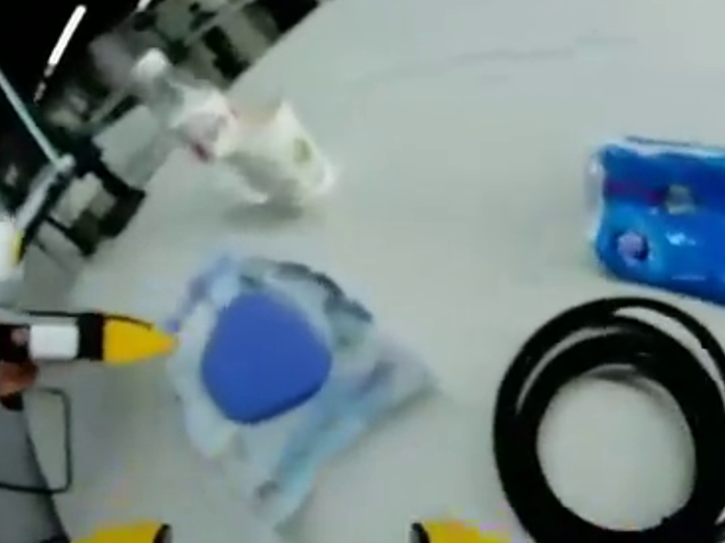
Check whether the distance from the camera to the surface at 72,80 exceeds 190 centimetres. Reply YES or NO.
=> YES.
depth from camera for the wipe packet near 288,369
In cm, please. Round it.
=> 22
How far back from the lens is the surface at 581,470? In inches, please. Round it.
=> 5
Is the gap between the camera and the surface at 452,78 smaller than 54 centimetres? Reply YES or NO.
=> YES.
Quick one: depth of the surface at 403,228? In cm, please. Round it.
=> 27
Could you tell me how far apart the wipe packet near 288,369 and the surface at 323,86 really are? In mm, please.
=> 415
